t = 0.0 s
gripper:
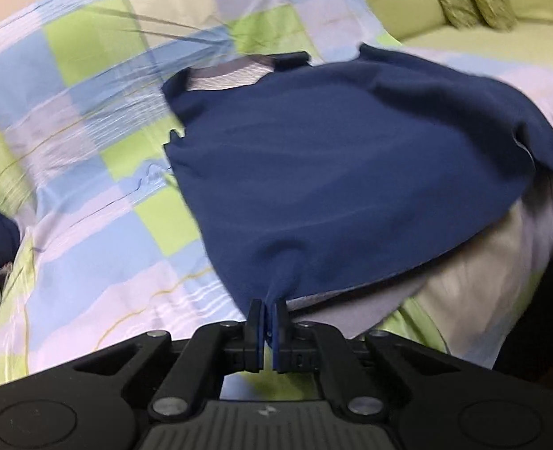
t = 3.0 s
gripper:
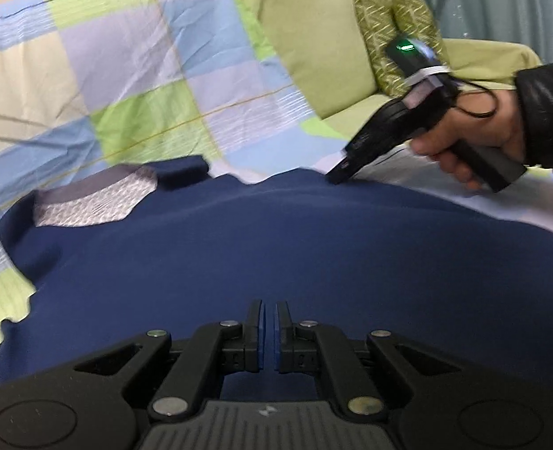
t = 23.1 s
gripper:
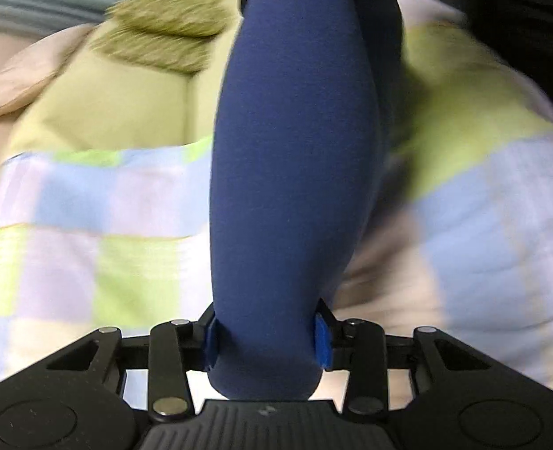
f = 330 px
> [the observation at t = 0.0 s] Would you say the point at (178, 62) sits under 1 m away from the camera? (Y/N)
Y
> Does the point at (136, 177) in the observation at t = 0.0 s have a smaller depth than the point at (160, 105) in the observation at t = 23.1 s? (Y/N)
Y
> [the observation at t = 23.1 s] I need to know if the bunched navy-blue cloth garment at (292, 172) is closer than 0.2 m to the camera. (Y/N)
Y
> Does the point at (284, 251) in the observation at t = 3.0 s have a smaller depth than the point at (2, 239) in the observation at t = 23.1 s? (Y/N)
Y
